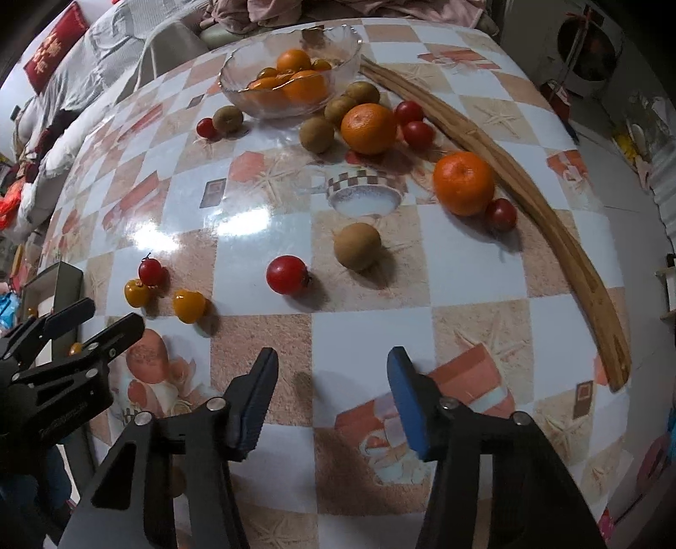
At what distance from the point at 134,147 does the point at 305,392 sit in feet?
1.146

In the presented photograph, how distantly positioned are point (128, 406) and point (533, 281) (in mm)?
309

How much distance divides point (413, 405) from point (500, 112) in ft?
0.816

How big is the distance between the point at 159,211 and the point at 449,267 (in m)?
0.229

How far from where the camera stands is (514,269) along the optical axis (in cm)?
13.1

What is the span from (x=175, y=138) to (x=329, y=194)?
198 millimetres

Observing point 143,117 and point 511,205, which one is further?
point 143,117

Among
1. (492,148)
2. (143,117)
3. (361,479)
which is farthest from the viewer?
(143,117)

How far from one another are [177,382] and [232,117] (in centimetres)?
21.2

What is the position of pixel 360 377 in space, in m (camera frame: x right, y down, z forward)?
(0.015, 0.047, 0.131)

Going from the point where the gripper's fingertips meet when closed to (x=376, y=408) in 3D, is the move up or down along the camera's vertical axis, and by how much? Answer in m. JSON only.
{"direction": "down", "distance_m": 0.027}

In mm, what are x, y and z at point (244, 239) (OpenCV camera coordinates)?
(-57, -32, 161)

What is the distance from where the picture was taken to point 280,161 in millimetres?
172

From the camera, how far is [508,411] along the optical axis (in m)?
0.112

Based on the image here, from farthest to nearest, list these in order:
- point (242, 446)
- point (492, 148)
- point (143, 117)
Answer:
point (143, 117) → point (492, 148) → point (242, 446)

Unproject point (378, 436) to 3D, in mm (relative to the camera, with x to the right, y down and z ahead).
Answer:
(25, 80, 122)

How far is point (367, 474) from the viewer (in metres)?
0.117

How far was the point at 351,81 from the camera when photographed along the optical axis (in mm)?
157

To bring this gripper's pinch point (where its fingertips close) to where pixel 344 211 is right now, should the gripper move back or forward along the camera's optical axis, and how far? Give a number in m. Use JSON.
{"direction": "forward", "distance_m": 0.026}

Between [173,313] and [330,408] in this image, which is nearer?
[330,408]

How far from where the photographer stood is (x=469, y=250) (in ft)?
0.453

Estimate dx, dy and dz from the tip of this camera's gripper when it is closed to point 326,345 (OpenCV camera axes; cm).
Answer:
(-0.4, -0.6, 0.9)

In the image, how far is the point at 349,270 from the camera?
5.74 inches

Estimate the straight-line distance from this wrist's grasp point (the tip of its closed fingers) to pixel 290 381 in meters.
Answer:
0.029

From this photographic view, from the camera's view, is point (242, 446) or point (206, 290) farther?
point (206, 290)

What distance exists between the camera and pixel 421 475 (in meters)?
0.112

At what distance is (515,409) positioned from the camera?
0.112 m
